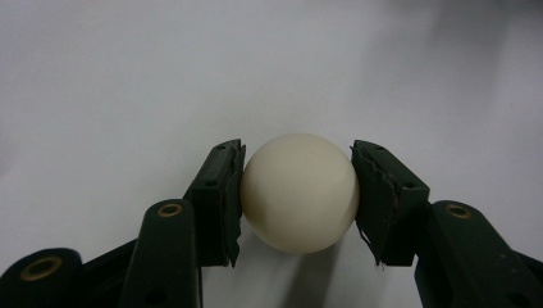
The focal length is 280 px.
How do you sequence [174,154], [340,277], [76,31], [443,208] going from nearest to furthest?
1. [443,208]
2. [340,277]
3. [174,154]
4. [76,31]

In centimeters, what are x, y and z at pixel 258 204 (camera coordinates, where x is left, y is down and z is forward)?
(0.4, 1.3, 7.4)

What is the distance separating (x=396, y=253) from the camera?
69 millimetres

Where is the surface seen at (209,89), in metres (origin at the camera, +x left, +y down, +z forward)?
(0.036, -0.038, 0.160)

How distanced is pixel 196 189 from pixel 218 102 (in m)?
0.10

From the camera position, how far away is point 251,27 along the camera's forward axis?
0.19 metres

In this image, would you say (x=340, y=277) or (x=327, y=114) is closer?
(x=340, y=277)

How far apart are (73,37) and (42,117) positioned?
0.219 ft

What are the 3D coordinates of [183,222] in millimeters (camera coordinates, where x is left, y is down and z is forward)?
(20, 15, 62)

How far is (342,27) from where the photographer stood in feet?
0.60

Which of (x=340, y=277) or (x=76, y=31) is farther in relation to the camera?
(x=76, y=31)

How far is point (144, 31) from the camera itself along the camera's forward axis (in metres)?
0.19

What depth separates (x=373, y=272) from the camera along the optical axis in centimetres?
11.0

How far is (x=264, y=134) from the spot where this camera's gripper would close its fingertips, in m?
0.04

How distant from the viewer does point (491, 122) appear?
0.473ft

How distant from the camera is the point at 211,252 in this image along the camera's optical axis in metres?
0.07

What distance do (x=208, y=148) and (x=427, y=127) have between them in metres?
0.11

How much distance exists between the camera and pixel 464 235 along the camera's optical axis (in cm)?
5.6

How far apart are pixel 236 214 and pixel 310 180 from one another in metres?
0.03

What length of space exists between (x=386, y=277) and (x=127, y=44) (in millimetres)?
197

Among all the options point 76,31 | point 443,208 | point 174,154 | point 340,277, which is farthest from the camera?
point 76,31

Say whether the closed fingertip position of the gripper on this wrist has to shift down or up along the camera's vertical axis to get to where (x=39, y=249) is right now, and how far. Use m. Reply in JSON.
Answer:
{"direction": "down", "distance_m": 0.033}

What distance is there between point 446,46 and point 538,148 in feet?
0.25

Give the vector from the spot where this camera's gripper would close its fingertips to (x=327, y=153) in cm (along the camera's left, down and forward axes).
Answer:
(-0.6, -0.8, -3.6)

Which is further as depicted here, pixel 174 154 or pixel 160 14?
pixel 160 14

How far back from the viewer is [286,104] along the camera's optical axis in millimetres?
153

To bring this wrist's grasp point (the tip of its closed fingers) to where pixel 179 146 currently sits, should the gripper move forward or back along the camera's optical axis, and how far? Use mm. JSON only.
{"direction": "forward", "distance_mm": 27}
